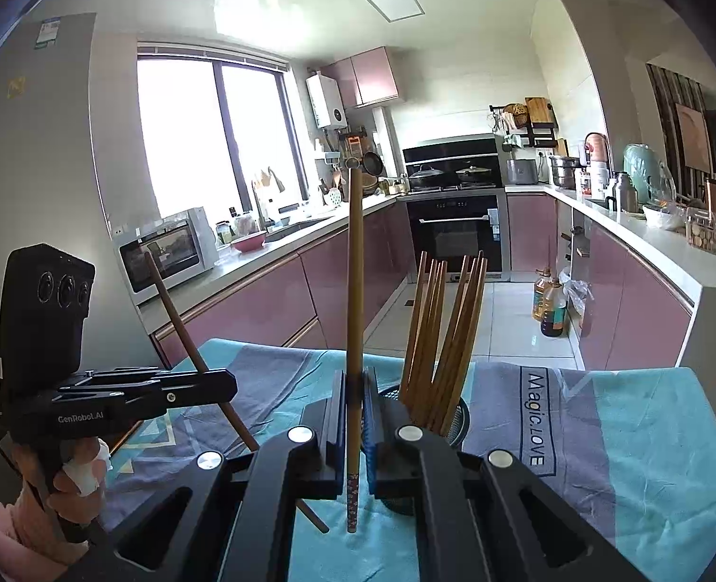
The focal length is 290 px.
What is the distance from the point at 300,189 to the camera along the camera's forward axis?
7.790 feet

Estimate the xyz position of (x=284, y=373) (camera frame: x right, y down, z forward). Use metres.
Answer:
(-0.117, 0.132, 0.445)

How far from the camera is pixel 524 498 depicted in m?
0.050

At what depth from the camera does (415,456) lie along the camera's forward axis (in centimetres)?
7.0

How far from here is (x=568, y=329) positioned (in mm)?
1401

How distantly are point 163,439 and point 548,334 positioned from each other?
1.842 meters

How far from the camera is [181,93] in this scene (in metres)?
1.246

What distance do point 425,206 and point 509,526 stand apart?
7.921 ft

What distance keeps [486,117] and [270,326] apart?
101.27 inches

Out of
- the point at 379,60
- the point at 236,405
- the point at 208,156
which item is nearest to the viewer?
the point at 236,405

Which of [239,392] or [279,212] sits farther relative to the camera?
[279,212]

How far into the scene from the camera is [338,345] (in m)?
1.531

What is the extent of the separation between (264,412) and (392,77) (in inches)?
109.62

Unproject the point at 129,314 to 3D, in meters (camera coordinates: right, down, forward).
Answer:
(-0.525, 0.046, 0.522)

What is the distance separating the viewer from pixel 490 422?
0.905ft

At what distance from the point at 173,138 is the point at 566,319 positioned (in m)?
2.518

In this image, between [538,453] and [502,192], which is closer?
[538,453]

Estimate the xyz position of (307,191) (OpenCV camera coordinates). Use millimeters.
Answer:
(-438, -870, 2424)

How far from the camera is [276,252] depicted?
1.121 metres

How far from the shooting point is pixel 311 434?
0.250ft

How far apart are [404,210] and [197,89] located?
185.6 cm

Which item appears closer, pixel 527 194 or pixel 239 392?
pixel 239 392

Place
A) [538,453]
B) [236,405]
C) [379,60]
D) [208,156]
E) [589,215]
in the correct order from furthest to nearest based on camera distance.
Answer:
[379,60] > [208,156] > [589,215] > [236,405] > [538,453]
